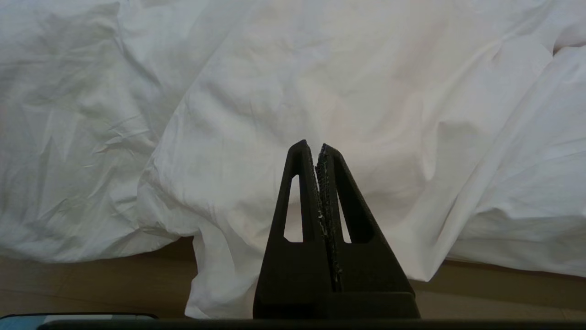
(1) Of the surface at (540, 281) and the surface at (46, 93), which has the smaller depth?
Solution: the surface at (46, 93)
(2) Depth estimate for the surface at (156, 61), please. I need it in inches.
Solution: 11.7 inches
(3) Is the surface at (120, 176) at less than 20 inches from the camera?
Solution: yes
